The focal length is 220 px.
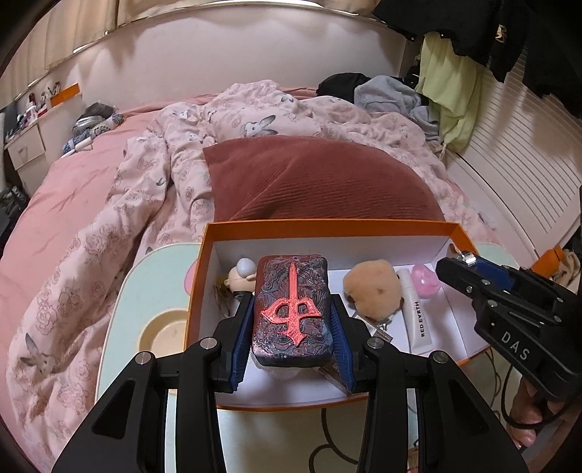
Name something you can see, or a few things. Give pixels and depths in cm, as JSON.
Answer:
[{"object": "red raised symbol", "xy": [293, 309], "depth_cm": 10.2}, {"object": "tan plush", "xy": [373, 287], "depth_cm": 17.0}, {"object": "white tube", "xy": [415, 313], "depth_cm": 17.2}, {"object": "pink heart", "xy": [426, 278], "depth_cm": 20.2}, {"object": "orange box", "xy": [327, 225], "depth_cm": 17.1}, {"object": "small doll", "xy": [242, 278], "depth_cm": 17.2}]

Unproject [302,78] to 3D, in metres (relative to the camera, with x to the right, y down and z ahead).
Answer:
(0.064, -0.843, 0.918)

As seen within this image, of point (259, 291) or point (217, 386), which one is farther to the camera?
point (259, 291)

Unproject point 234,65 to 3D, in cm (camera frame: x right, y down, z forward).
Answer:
(-27.3, -86.9, 81.6)

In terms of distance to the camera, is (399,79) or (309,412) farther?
(399,79)

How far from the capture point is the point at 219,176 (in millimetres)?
323

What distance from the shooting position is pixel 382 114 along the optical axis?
2.617 feet

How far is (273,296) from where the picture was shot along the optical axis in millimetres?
107

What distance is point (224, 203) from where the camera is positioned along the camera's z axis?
11.85 inches

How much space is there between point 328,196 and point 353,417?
203 millimetres

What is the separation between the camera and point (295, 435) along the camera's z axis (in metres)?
0.116

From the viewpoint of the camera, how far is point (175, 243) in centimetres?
22.9

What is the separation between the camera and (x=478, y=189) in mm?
601

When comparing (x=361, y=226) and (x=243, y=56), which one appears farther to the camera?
(x=243, y=56)

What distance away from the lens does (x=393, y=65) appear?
0.841m

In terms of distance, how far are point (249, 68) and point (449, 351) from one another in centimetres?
123.2

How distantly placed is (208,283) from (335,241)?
105mm

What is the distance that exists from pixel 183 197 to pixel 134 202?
96mm
